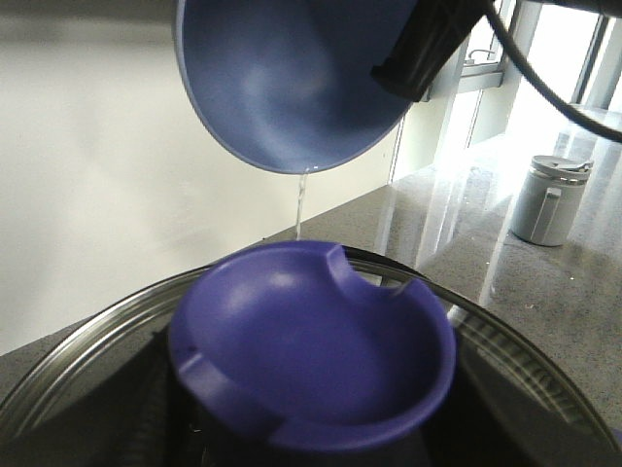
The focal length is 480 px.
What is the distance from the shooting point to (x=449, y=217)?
2.633ft

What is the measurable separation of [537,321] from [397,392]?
0.54 m

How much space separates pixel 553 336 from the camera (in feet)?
1.77

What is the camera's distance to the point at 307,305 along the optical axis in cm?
10.7

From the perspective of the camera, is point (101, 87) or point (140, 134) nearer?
point (101, 87)

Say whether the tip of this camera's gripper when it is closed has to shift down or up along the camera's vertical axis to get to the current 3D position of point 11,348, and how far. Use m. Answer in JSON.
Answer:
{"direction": "down", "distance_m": 0.084}

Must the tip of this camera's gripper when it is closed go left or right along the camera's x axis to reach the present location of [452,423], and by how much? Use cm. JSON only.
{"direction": "right", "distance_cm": 2.8}

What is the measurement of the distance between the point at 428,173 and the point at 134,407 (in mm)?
952

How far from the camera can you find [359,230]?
2.361 feet

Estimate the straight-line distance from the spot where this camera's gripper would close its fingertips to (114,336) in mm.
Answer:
93

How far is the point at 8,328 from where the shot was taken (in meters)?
0.41

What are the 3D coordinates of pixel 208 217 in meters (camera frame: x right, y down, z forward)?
(-0.120, 0.004, 0.559)

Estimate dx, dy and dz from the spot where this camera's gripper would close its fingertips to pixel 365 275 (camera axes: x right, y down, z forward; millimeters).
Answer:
(24, -6, 89)

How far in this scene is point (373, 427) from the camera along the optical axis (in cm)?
7.5

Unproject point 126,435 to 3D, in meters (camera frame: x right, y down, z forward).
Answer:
(-0.033, 0.040, 0.088)

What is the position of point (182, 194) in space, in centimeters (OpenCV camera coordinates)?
(-13.8, -2.1, 51.3)

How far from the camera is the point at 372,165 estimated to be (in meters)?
0.85

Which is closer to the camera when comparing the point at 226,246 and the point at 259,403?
the point at 259,403

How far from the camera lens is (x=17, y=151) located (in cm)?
36.8

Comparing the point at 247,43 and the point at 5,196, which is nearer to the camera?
the point at 247,43

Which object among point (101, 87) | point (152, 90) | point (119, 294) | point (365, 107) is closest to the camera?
point (365, 107)

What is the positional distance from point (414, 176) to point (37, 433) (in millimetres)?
938

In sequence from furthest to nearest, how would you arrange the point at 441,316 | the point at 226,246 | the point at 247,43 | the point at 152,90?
the point at 226,246 > the point at 152,90 > the point at 247,43 > the point at 441,316

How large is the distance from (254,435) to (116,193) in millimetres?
417

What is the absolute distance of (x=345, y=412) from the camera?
88 mm

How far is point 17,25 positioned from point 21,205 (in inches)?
5.34

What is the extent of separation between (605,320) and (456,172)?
495 millimetres
